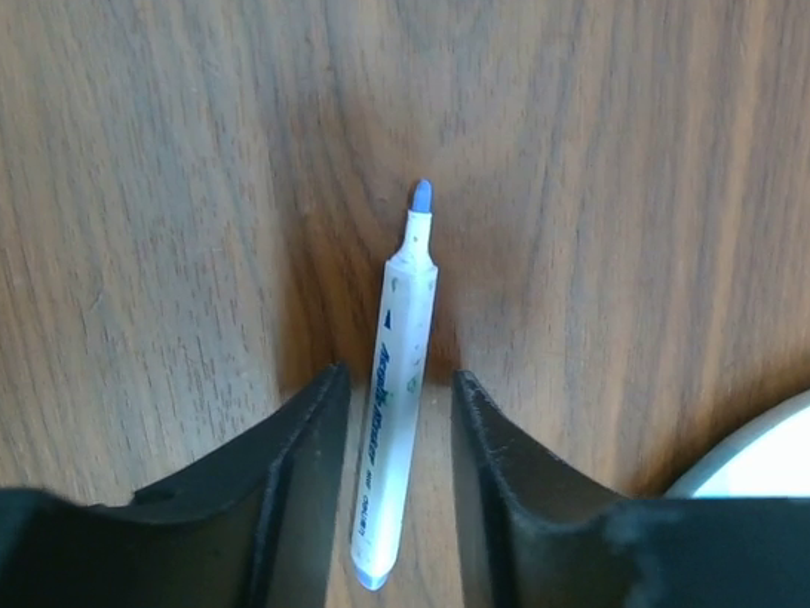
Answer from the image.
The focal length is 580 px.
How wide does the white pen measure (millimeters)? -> 12
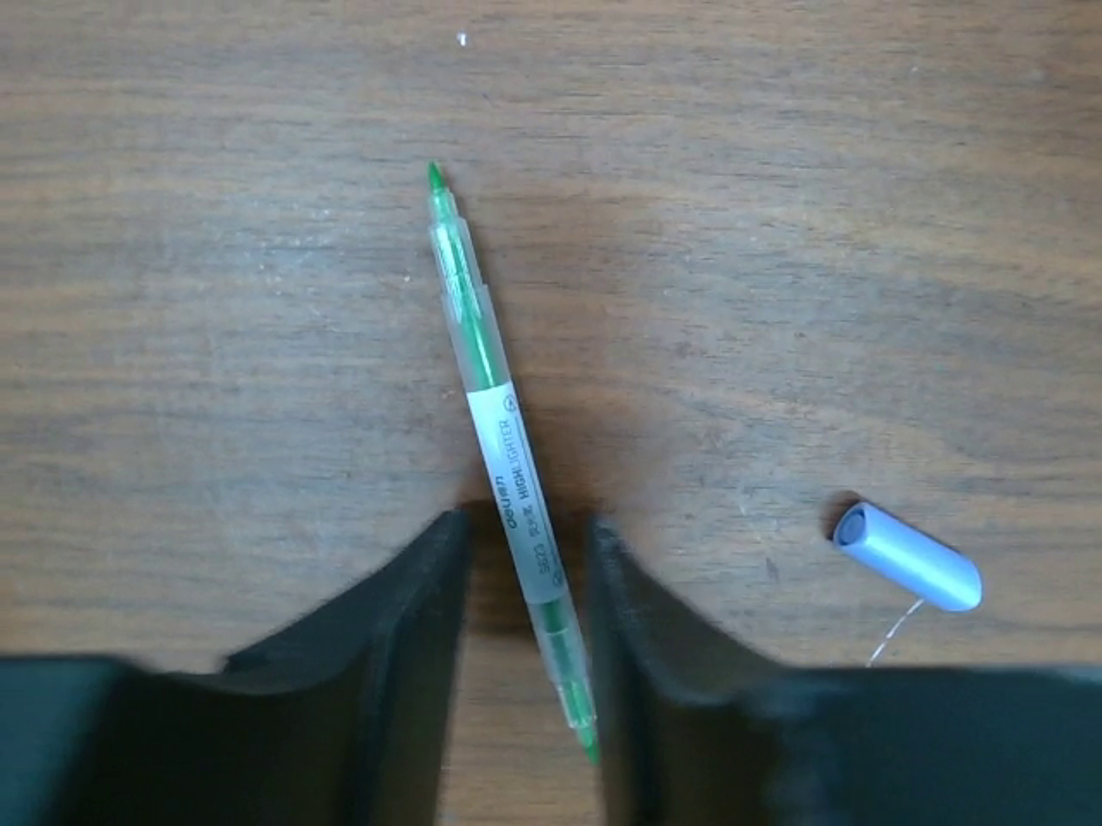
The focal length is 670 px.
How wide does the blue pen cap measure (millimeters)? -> 11
